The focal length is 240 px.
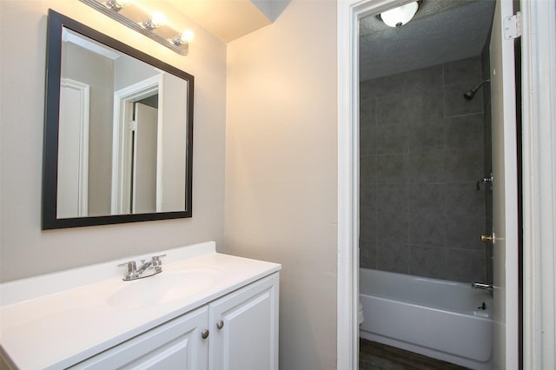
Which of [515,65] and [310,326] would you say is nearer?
[515,65]

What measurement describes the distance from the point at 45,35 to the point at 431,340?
2809 millimetres

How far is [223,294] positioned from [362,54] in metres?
2.28

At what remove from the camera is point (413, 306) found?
1.91 m

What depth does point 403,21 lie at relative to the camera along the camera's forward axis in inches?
60.7

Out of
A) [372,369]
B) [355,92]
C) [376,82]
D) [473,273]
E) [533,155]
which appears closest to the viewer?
[533,155]

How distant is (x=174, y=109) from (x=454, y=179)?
2.46 m

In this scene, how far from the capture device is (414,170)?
8.18 feet

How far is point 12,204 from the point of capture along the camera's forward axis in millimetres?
815

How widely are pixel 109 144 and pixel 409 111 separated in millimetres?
2613

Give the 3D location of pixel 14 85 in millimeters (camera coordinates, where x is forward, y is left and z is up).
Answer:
(827, 893, 337)

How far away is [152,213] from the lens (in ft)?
4.00

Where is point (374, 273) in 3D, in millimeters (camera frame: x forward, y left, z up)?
(2633, -1045, -951)

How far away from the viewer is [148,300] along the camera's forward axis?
1.00m

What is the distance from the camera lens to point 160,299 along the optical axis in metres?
1.03

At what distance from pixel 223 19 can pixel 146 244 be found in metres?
1.32

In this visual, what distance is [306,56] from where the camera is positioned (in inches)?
52.4

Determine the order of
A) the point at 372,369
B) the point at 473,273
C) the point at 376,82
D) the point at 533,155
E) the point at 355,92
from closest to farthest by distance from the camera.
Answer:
the point at 533,155
the point at 355,92
the point at 372,369
the point at 473,273
the point at 376,82

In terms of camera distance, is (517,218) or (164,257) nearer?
(517,218)

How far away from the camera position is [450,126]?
2.32m

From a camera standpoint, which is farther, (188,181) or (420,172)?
(420,172)

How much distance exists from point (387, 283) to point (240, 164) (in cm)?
206

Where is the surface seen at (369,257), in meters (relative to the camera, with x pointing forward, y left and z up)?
(2.72, -1.02, -0.81)
